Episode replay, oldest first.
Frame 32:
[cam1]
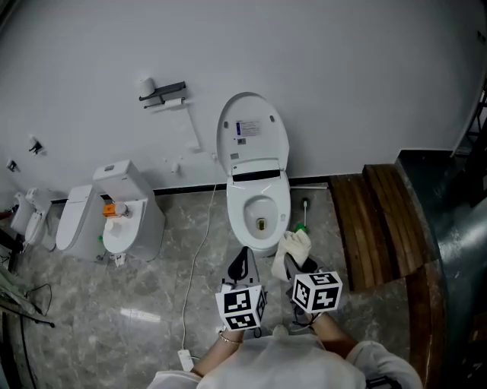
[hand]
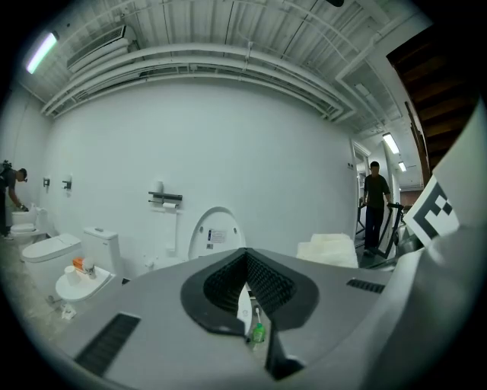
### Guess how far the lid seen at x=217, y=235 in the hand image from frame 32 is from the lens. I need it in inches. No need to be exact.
The depth at the lid seen at x=217, y=235 in the hand image from frame 32 is 33 inches.

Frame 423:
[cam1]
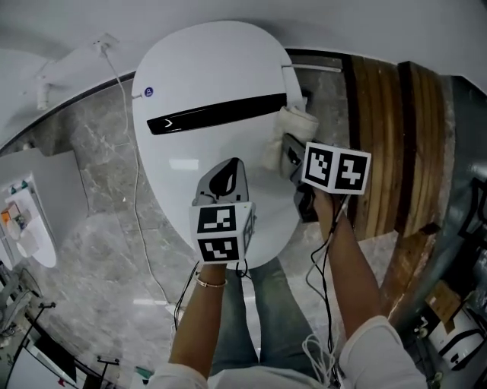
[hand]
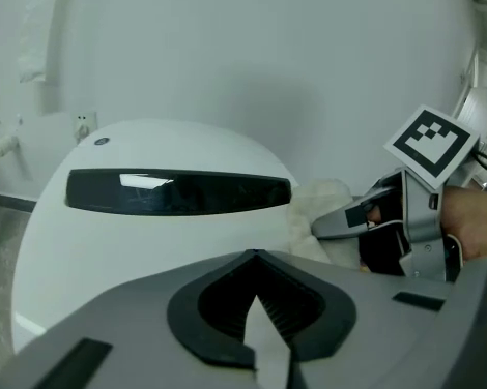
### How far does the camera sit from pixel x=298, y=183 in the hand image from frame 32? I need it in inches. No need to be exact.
The depth of pixel x=298, y=183 in the hand image from frame 32 is 49 inches.

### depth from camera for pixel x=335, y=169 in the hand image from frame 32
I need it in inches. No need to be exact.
The distance from the camera to pixel x=335, y=169 in the hand image from frame 32 comes out to 57 inches.

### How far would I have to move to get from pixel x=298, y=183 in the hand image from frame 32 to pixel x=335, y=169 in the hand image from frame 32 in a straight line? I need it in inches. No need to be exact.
Going straight from pixel x=298, y=183 in the hand image from frame 32 to pixel x=335, y=169 in the hand image from frame 32 covers 32 inches.

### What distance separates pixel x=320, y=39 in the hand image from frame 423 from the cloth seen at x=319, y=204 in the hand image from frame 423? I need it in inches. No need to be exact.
A string stretched from pixel x=320, y=39 in the hand image from frame 423 to the cloth seen at x=319, y=204 in the hand image from frame 423 would measure 19 inches.

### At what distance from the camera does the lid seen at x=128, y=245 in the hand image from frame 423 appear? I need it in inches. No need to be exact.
In camera coordinates, the lid seen at x=128, y=245 in the hand image from frame 423 has a depth of 5 inches.

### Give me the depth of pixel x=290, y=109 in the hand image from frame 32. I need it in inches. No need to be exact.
Seen from the camera, pixel x=290, y=109 in the hand image from frame 32 lies at a depth of 53 inches.

